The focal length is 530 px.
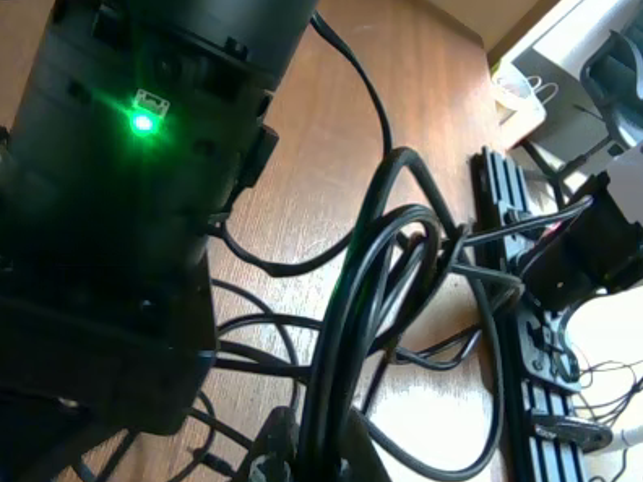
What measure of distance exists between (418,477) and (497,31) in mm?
754

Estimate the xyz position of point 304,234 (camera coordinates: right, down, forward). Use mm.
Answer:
(-14, -5, 419)

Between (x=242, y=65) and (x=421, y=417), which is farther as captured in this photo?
(x=421, y=417)

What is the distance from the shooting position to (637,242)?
39.0cm

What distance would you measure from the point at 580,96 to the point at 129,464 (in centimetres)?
253.2

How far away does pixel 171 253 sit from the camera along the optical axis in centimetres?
13.5

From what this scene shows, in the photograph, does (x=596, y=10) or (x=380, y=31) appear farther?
(x=596, y=10)

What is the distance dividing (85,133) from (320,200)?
1.112ft

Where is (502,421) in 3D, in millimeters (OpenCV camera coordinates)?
(143, 143, 413)

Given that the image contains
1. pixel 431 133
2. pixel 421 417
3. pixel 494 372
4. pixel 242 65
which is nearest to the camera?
pixel 242 65

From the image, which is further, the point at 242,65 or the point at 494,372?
the point at 494,372

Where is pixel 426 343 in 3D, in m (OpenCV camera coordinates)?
(0.085, 0.083, 0.424)

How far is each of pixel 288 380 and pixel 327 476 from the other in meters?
0.270

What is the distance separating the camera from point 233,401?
12.31 inches

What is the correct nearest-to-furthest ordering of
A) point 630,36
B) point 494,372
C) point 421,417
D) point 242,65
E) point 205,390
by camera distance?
point 242,65
point 205,390
point 421,417
point 494,372
point 630,36

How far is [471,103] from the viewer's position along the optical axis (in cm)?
71.5

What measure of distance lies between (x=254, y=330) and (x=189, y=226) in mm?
222

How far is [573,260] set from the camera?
0.441m

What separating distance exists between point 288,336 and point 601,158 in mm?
2418

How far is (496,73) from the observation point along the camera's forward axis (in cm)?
87.3

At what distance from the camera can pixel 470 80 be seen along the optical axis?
0.756 meters

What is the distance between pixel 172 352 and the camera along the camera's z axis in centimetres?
11.6

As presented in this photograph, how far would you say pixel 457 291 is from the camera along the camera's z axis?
47.6 centimetres
